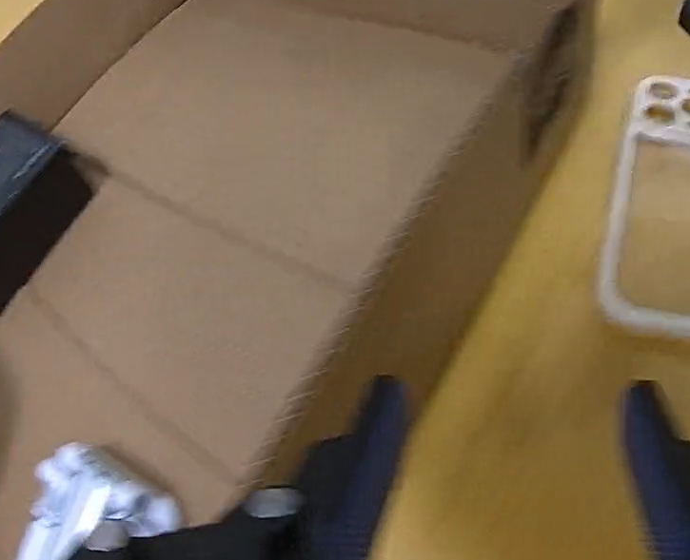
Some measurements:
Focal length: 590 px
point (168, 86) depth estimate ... 14.4 in
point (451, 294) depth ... 8.0 in
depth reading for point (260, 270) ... 10.5 in
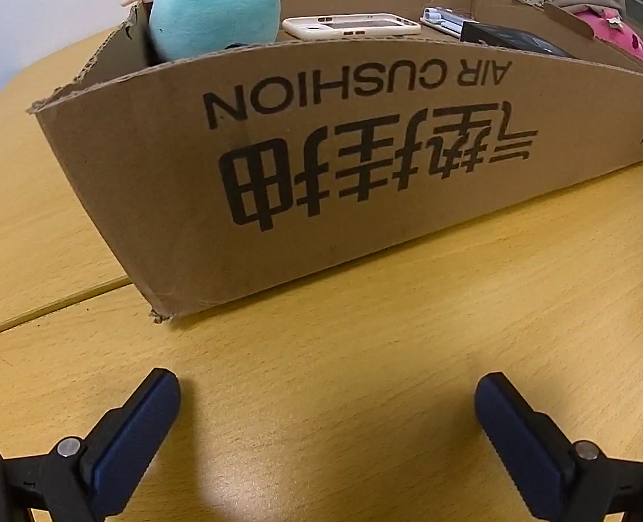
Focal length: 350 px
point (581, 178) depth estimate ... 6.4 in
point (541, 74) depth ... 3.4 in
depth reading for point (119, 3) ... 21.1 in
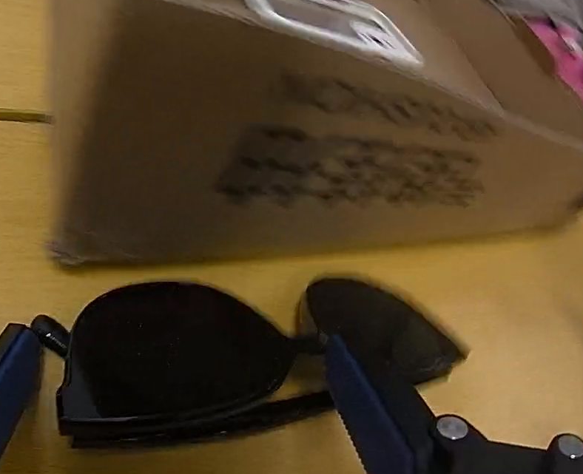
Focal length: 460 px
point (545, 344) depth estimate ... 10.0 in
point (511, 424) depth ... 7.9 in
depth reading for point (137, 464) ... 4.3 in
